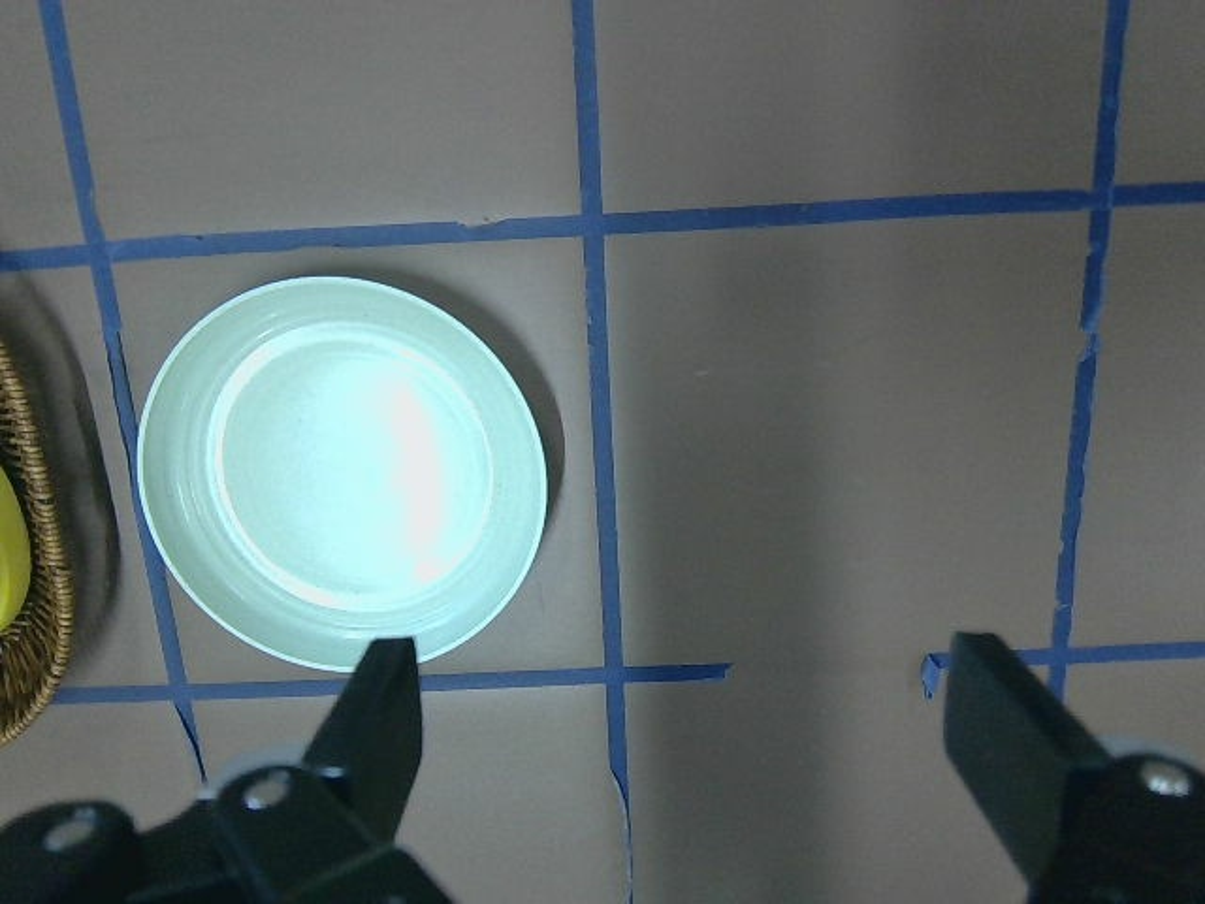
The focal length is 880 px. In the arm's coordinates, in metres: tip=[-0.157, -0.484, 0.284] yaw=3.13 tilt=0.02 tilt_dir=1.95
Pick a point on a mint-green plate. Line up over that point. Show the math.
Mint-green plate: at (345, 479)
Going straight down, the gripper lands at: (648, 396)
Offset right in the picture: about -0.154 m
Offset up in the picture: about -0.039 m
Picture right, in the arm's axes = (cos(yaw), sin(yaw)) = (cos(3.13), sin(3.13)) = (-1.000, 0.012)
Picture up, in the arm's axes = (-sin(yaw), cos(yaw)) = (-0.012, -1.000)
Move = offset right * picture right + offset up * picture up = -0.154 * (-1.000, 0.012) + (-0.039) * (-0.012, -1.000) = (0.154, 0.037) m
Goal = tip + move = (-0.157, -0.484) + (0.154, 0.037) = (-0.003, -0.447) m
Length of the move = sqrt(0.154^2 + 0.037^2) = 0.158 m
Lined up to begin with (within 0.02 m)? 0.158 >= 0.02, so no
